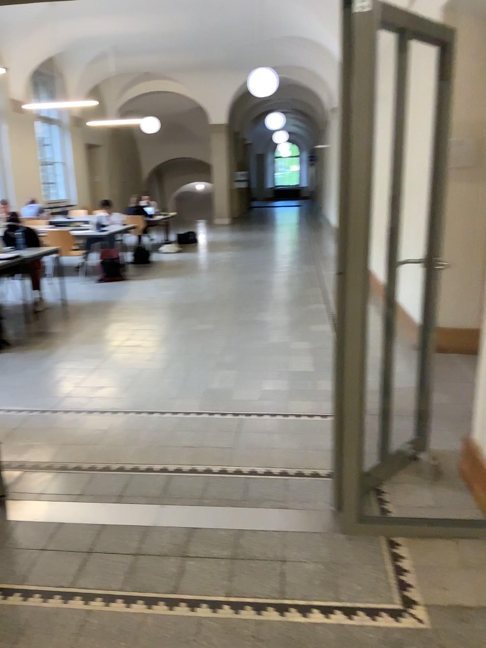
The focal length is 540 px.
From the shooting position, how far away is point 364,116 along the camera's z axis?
76.0 inches

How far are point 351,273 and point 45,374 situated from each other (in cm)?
305

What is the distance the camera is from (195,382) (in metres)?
4.06

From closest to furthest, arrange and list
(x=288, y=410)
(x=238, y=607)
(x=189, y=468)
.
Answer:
(x=238, y=607)
(x=189, y=468)
(x=288, y=410)

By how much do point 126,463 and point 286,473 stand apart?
33.8 inches

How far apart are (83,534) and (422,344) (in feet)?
5.37

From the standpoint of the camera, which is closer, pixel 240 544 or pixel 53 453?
pixel 240 544

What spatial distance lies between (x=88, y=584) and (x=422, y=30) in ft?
7.77

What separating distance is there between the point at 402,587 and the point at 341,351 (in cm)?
89

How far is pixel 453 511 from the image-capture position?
230 centimetres

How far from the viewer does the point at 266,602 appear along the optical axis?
193cm

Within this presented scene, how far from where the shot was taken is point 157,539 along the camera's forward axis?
229cm

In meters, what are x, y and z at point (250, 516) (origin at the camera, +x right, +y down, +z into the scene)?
(0.04, 0.90, 2.42)

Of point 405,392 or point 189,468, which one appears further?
point 189,468

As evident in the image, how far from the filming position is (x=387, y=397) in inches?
92.1

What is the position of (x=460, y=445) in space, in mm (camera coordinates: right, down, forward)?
(957, 563, 2361)

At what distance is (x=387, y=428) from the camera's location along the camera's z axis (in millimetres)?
2418

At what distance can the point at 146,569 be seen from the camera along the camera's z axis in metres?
2.11

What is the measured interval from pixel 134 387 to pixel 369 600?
246cm

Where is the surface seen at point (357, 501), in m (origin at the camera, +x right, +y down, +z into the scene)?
(0.50, 0.80, 2.36)

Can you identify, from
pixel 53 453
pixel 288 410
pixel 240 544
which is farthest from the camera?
pixel 288 410

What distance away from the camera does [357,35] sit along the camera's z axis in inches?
74.2

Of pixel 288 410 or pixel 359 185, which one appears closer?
pixel 359 185
